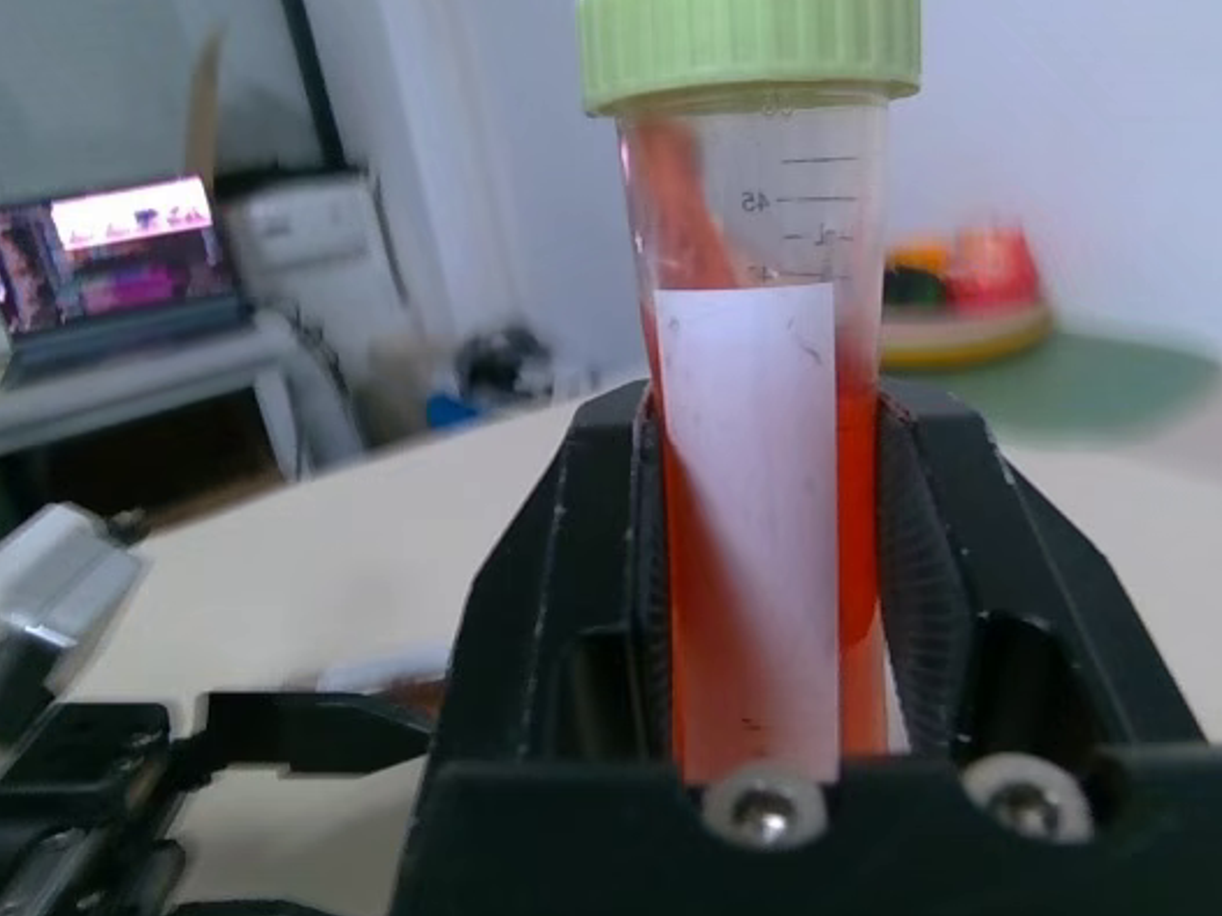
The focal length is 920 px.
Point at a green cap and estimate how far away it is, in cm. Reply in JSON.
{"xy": [750, 8], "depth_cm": 7.0}
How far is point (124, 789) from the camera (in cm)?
23.4
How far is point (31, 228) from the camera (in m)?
1.346
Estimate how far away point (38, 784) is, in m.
0.226
